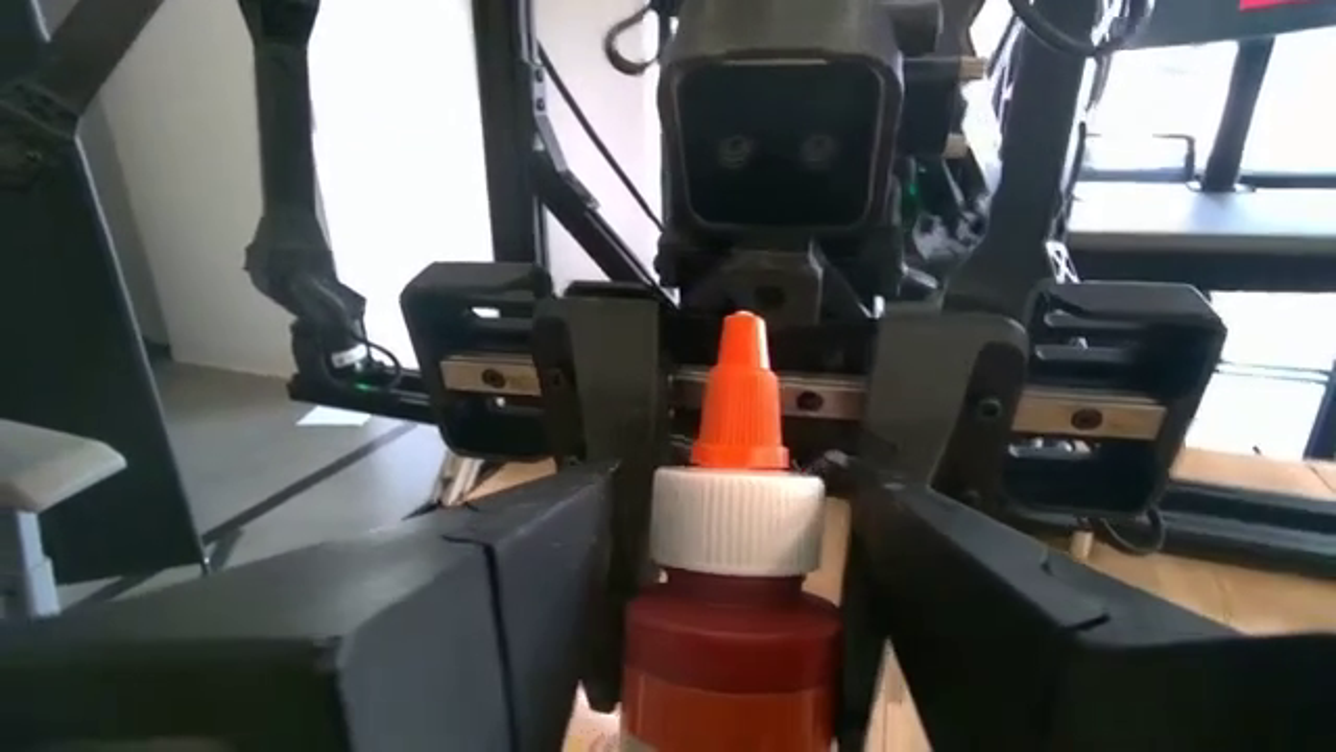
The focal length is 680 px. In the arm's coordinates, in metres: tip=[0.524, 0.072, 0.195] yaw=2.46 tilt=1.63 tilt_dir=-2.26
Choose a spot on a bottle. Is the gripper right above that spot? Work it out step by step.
Bottle: at (735, 585)
Spot straight below the gripper: (744, 494)
Offset right in the image ~ -0.003 m
Offset up in the image ~ -0.019 m
Image right, in the arm's axes = (cos(yaw), sin(yaw)) = (cos(2.46), sin(2.46)) = (-0.777, 0.630)
Image up, in the arm's axes = (-sin(yaw), cos(yaw)) = (-0.630, -0.777)
Move = offset right * image right + offset up * image up = -0.003 * (-0.777, 0.630) + (-0.019) * (-0.630, -0.777) = (0.014, 0.013) m
New position = tip + move = (0.524, 0.072) + (0.014, 0.013) = (0.538, 0.085) m
Length of the move = sqrt(0.014**2 + 0.013**2) = 0.019 m
Lined up (within 0.02 m)? 0.019 < 0.02, so yes
